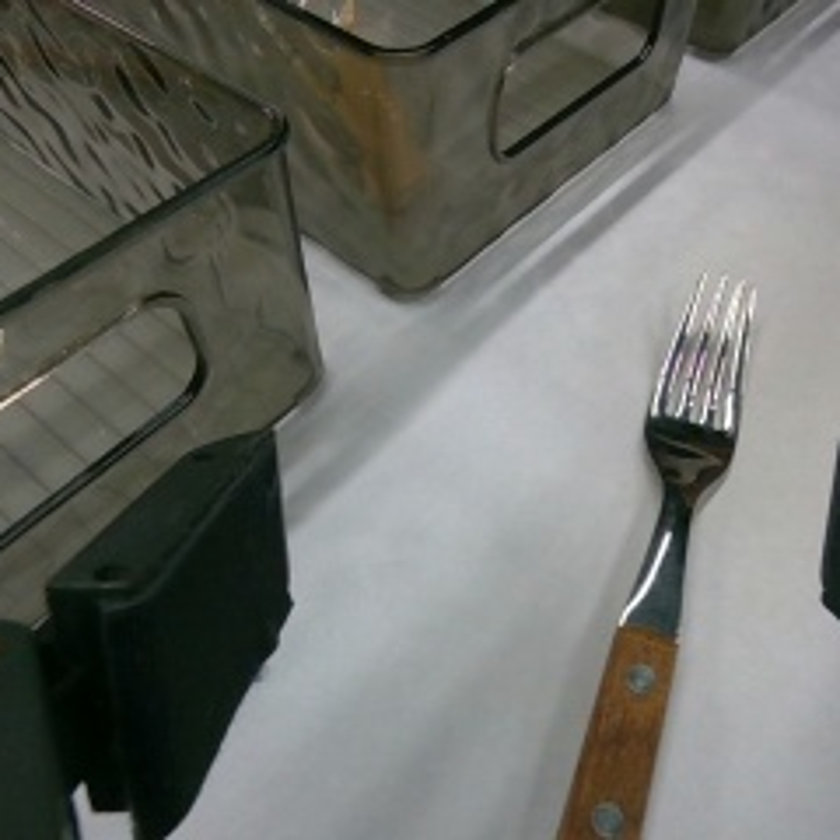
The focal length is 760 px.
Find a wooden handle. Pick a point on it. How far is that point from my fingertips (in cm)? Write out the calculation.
Where the fingertips would meet: pixel (560, 470), depth ≈ 11.4 cm
Wooden handle: pixel (607, 789), depth ≈ 14.2 cm
Ahead = object depth − fingertip depth = 14.2 − 11.4 = 2.8 cm
Right of the fingertips ≈ 1.1 cm
Down from the fingertips ≈ 6.2 cm
Total distance = √(ahead² + right² + down²) = √(2.8² + 1.1² + 6.2²) = 6.9 cm
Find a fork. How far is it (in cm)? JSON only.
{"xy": [701, 379], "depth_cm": 21.2}
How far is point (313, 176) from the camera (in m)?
0.21
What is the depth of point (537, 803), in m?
0.15
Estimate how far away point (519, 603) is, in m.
0.17
